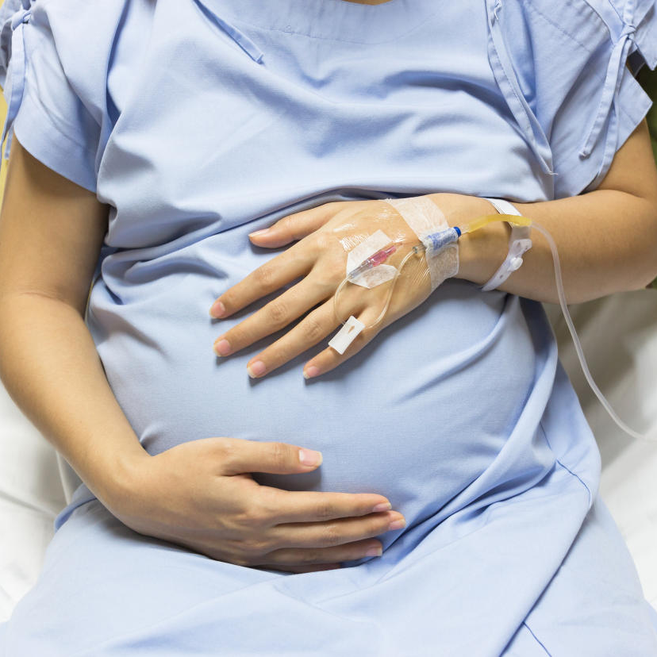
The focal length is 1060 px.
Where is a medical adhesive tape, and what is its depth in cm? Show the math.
Pixel: (425, 228)
Opposite edges: (411, 198), (450, 277)
Apparent size = sqrt((450 - 411)^2 + (277 - 198)^2) = 88 px
Actual size: about 6.2 cm
Distance = focal length * actual size / apparent size = 1060 * 6.2 / 88 = 74.7 cm
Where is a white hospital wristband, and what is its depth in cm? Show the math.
Pixel: (514, 245)
Opposite edges: (504, 282), (512, 205)
Apparent size = sqrt((512 - 504)^2 + (282 - 205)^2) = 77 px
Actual size: about 5.6 cm
Distance = focal length * actual size / apparent size = 1060 * 5.6 / 77 = 77.1 cm
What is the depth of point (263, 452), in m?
0.697
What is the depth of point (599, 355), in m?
1.040
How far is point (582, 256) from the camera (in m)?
0.811
